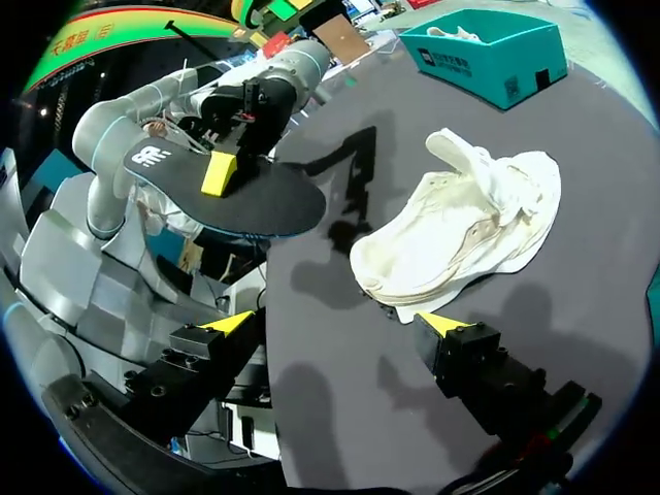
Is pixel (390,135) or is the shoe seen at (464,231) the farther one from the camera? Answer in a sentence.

Pixel (390,135), it's more distant.

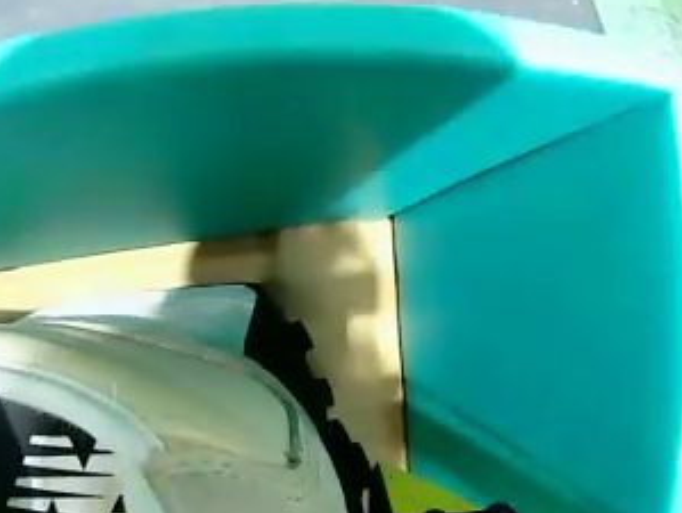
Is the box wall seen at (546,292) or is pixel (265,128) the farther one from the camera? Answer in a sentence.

The box wall seen at (546,292), it's more distant.

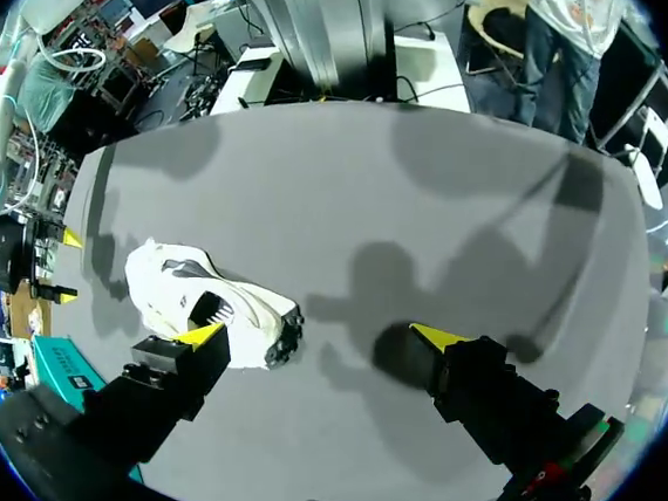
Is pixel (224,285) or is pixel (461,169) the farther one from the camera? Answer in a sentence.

Pixel (461,169), it's more distant.

